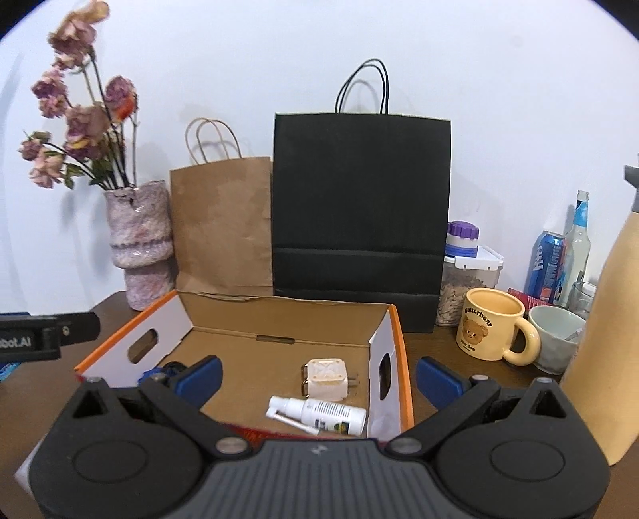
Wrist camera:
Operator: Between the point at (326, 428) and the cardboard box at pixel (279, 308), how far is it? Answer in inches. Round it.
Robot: About 8 inches
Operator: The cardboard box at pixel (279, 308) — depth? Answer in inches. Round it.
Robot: About 16 inches
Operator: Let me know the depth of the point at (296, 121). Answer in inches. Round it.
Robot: About 14 inches
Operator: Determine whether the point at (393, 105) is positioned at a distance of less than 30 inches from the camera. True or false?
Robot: True
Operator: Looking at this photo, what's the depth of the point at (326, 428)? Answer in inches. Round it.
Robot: About 10 inches
